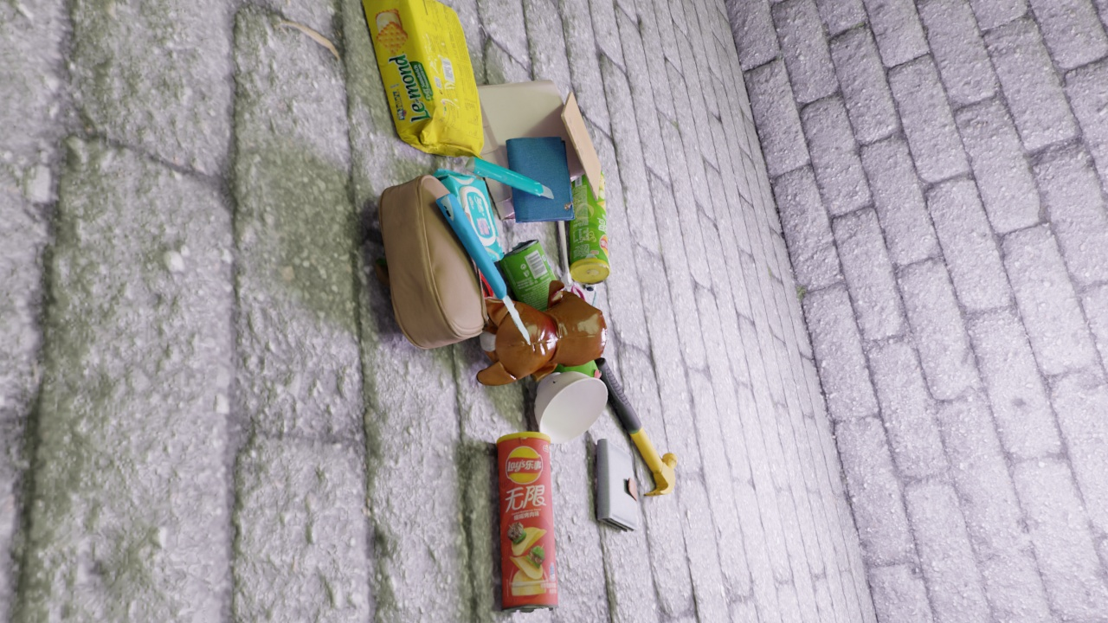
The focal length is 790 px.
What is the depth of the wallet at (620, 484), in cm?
128.0
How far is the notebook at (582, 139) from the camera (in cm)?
132.5
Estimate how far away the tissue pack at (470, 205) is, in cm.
109.1
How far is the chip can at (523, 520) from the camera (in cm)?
99.9
